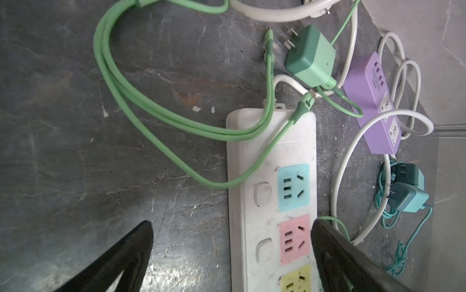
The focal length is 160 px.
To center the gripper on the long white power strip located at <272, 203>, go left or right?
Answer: right
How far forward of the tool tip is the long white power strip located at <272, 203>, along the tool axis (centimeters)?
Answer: 3.2
